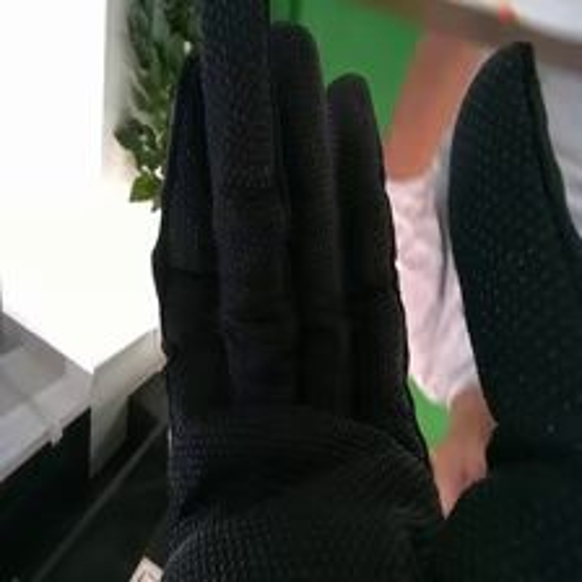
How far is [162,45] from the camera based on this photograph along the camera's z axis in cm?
224.6

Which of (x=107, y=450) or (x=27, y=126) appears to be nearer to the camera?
(x=27, y=126)

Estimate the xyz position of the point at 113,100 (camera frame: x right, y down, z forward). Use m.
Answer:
(-1.375, -0.808, 2.210)

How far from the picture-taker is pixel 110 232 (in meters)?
2.529

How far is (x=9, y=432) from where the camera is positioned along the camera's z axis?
2208mm

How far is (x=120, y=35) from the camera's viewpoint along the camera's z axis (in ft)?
6.973

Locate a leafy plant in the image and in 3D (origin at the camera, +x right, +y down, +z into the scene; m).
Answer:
(149, 110), at (-1.147, -0.797, 2.313)

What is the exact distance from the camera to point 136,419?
3.311 meters

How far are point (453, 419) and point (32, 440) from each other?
2.923 m

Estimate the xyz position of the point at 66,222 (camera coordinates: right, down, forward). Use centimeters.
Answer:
(-184.1, -30.4, 235.0)

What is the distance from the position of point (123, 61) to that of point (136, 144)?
346 mm

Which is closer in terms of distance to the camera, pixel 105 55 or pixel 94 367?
pixel 105 55

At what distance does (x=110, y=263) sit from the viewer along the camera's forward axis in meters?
2.628

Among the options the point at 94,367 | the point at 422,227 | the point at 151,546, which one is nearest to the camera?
the point at 422,227

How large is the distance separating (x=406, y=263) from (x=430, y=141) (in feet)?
0.470

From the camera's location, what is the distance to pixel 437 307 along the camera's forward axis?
59.5cm

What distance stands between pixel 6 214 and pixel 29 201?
0.623 feet

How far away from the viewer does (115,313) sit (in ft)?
9.301
